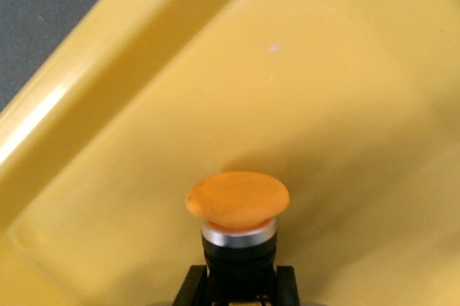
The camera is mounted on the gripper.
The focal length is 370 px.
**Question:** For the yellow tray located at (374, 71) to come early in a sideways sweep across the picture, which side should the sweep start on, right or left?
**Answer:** Right

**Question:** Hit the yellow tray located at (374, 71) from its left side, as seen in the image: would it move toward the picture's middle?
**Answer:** No

